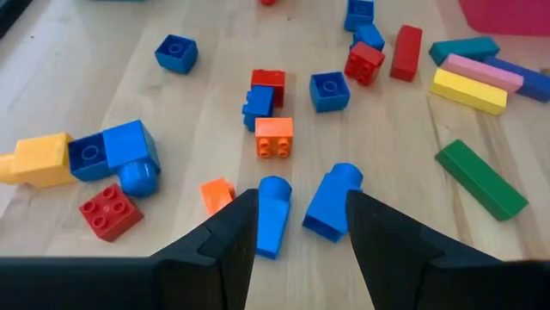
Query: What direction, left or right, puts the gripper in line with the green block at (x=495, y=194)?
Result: Right.
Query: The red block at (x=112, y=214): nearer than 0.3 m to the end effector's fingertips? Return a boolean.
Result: True
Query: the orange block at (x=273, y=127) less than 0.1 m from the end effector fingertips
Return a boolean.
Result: False
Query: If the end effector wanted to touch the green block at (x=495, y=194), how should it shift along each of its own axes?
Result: Right 0.171 m, down 0.051 m, forward 0.109 m.
